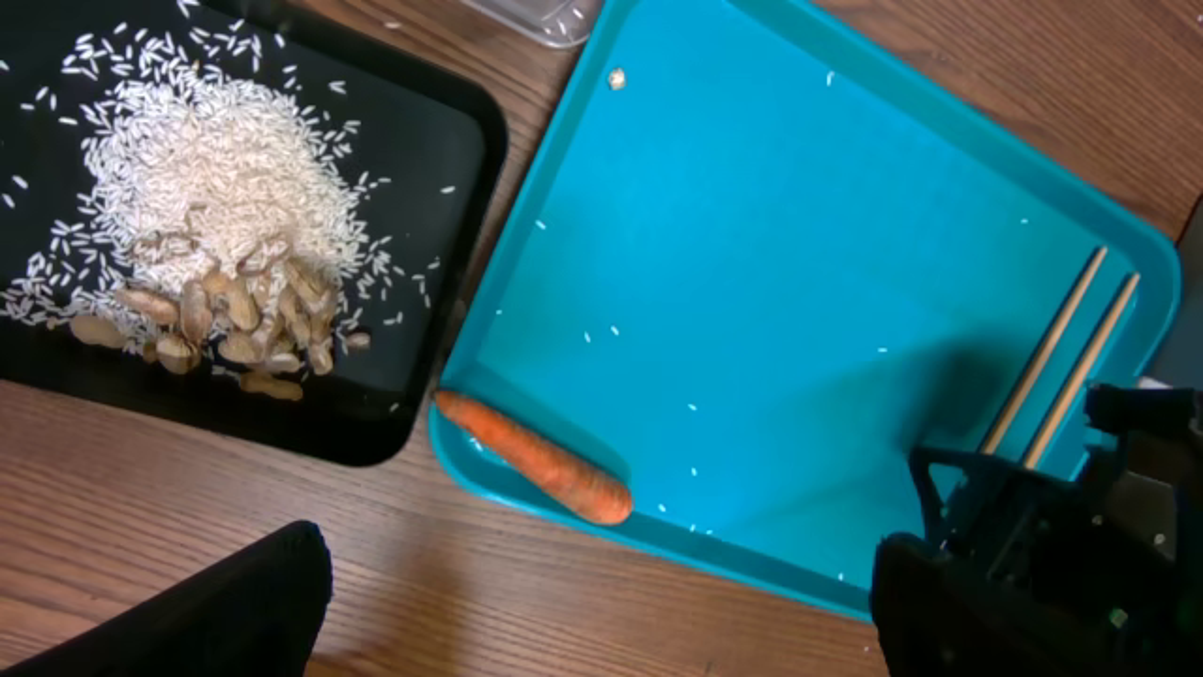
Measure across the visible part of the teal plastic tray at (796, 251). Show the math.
Actual size ≈ 30.1 cm
Edge pixels: (707, 568), (924, 80)
Size in the image = √((924 − 707)² + (568 − 80)²) = 534 px
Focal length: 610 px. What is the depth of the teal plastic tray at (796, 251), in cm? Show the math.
Depth = focal length × actual size / size in the image = 610 × 30.1 / 534 = 34.4 cm
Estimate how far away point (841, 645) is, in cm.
42.7
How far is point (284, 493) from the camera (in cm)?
32.5
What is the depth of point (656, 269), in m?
0.33
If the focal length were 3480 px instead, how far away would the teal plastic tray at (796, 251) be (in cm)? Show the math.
Depth = focal length × actual size / size in the image = 3480 × 30.1 / 534 = 196.2 cm
